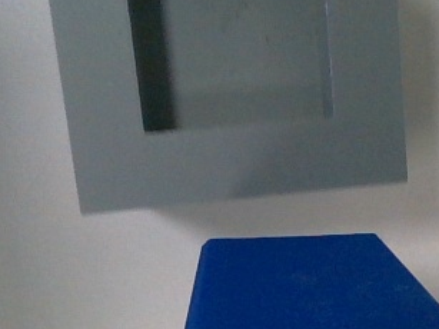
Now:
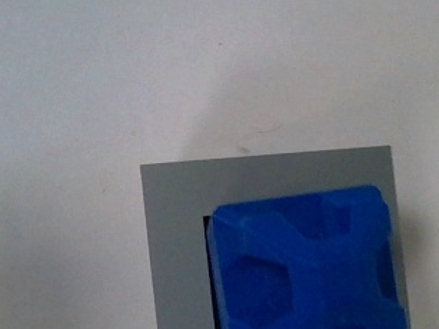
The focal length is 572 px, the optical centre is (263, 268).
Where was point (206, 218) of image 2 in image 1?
out of view
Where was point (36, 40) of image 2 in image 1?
out of view
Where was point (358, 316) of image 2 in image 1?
moved
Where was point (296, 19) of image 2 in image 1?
out of view
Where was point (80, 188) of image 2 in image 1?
out of view
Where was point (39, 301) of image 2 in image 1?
out of view
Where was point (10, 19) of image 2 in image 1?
out of view
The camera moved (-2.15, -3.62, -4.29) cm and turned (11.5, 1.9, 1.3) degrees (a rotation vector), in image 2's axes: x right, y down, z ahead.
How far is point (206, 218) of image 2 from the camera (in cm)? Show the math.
In image 1: out of view, so can't triangulate
Estimated depth ≈ 19.9 cm
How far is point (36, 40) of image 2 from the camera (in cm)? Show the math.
In image 1: out of view, so can't triangulate
Estimated depth ≈ 26.9 cm
